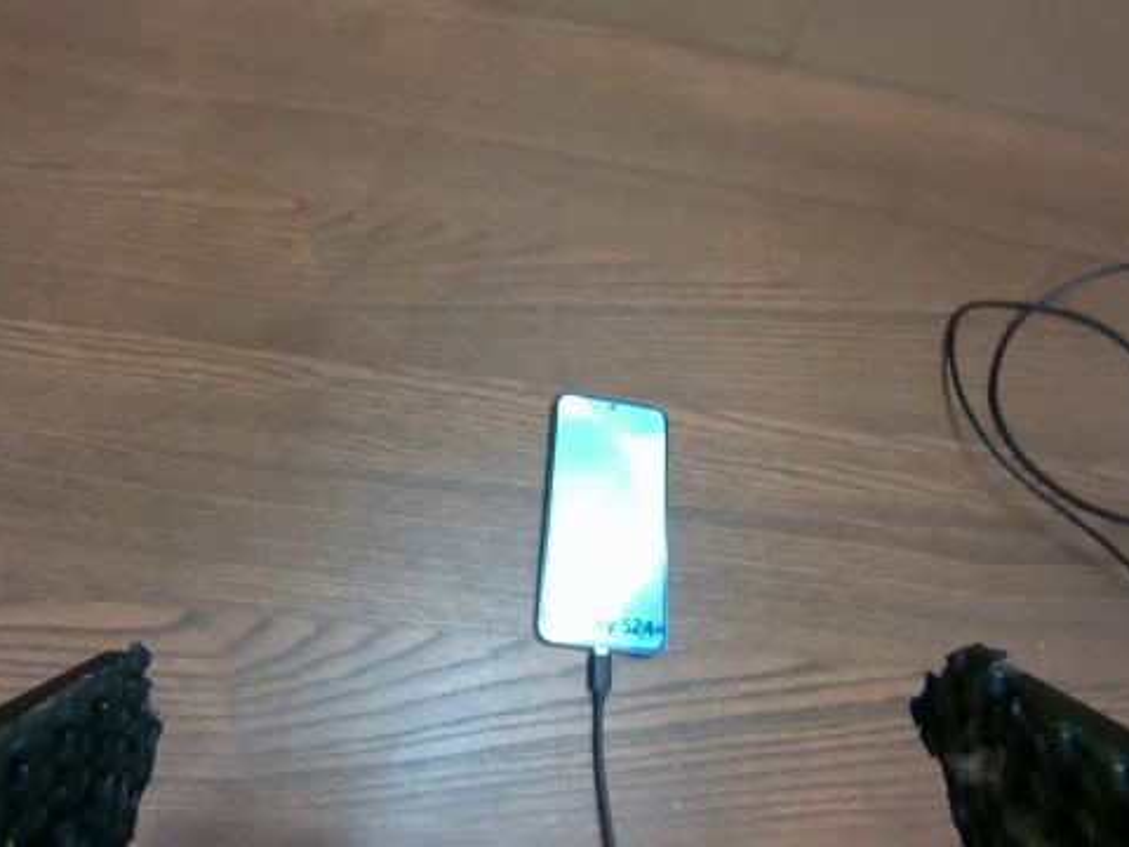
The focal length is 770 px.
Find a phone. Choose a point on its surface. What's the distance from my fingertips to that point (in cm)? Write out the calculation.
Where the fingertips would meet: pixel (512, 695), depth ≈ 9.5 cm
Phone: pixel (603, 577), depth ≈ 45.1 cm
Forward = object depth − fingertip depth = 45.1 − 9.5 = 35.6 cm
Right of the fingertips ≈ 5.0 cm
Down from the fingertips ≈ 5.6 cm
Total distance = √(forward² + right² + down²) = √(35.6² + 5.0² + 5.6²) = 36.4 cm
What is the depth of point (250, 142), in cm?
54.1
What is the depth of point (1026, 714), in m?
0.079
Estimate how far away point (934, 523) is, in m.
0.519
